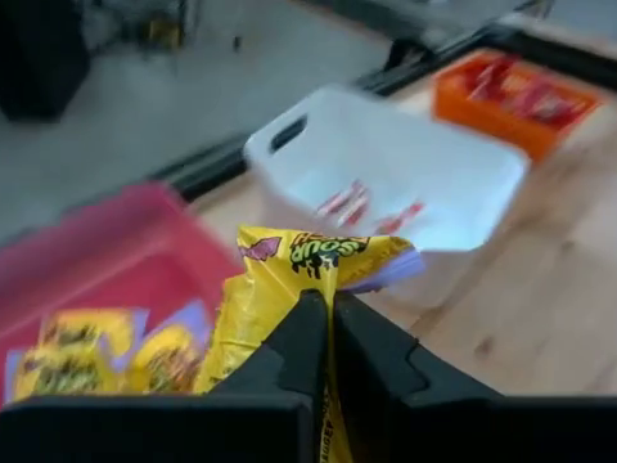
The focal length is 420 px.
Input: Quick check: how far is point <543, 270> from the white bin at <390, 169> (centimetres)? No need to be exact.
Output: Around 16 cm
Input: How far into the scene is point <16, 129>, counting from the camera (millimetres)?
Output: Around 1988 mm
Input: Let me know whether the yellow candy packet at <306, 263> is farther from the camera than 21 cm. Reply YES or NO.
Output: NO
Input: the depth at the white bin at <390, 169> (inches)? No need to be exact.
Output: Around 16 in
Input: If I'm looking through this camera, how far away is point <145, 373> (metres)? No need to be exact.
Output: Around 0.25 m
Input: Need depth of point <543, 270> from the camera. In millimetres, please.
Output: Around 363 mm
